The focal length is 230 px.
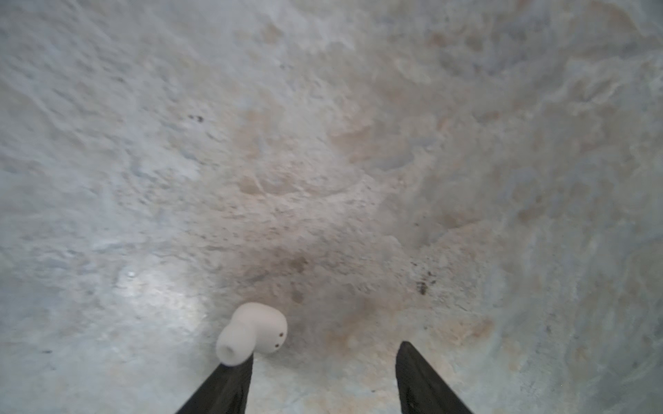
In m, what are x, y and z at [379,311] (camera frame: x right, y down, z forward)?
(0.028, 0.038, 0.108)

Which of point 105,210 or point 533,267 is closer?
point 105,210

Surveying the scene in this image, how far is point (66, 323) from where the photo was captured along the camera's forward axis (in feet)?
0.27

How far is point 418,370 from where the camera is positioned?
0.248 feet

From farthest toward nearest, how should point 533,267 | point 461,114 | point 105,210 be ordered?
point 533,267
point 461,114
point 105,210

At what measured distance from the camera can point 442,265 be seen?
0.364 feet

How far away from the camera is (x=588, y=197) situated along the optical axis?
0.12 meters

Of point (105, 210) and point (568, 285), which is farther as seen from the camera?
point (568, 285)

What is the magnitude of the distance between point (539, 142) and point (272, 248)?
134 millimetres

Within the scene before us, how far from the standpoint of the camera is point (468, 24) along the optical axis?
3.73 inches

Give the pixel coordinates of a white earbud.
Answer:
(255,331)

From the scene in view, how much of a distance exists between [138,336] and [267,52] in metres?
0.11

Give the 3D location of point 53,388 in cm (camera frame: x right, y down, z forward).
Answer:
(-9.8, 5.6, 8.5)

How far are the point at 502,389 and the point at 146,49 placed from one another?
222 mm

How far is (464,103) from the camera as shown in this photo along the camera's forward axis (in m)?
0.10

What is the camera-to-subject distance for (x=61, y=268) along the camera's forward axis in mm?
79

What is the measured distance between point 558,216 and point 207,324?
0.18 metres

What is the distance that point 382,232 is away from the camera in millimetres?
102
